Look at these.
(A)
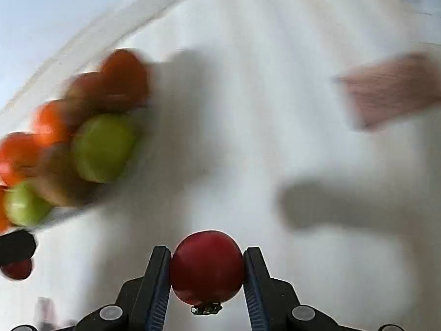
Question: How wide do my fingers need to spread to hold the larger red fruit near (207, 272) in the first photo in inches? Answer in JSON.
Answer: {"result_in": 1.2}

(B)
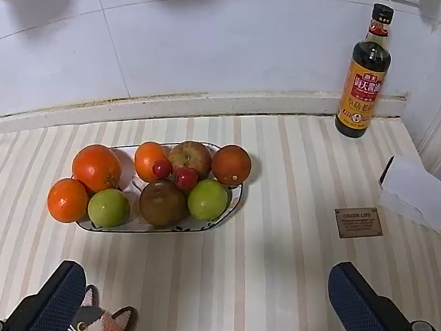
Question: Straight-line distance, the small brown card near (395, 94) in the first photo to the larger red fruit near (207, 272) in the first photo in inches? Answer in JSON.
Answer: {"result_in": 6.5}

